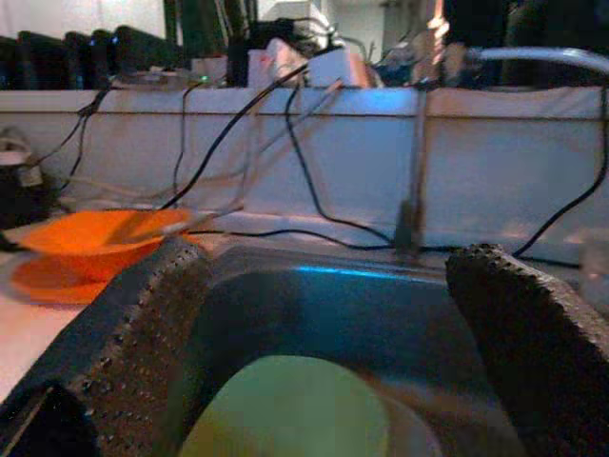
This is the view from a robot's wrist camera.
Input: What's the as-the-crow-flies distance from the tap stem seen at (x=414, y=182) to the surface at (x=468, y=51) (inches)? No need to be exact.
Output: about 9 inches
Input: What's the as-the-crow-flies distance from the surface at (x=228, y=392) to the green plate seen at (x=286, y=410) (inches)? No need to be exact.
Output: about 3 inches
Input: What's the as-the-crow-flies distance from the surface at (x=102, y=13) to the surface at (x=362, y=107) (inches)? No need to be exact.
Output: about 36 inches
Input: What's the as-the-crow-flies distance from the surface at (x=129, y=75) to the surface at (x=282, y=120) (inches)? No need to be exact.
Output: about 9 inches
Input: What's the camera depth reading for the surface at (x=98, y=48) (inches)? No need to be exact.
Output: about 27 inches
